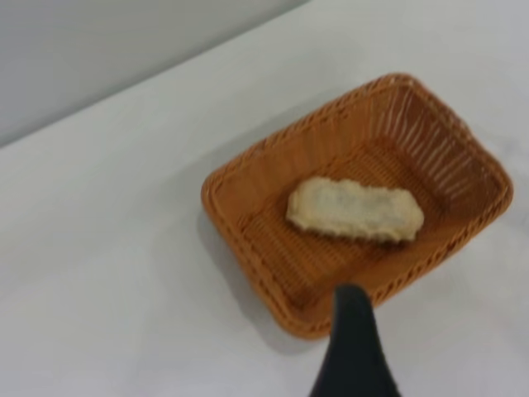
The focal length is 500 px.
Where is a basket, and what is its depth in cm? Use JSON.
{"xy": [388, 134], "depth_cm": 63.1}
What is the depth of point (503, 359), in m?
0.550
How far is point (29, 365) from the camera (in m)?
0.509
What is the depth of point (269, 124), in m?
0.660
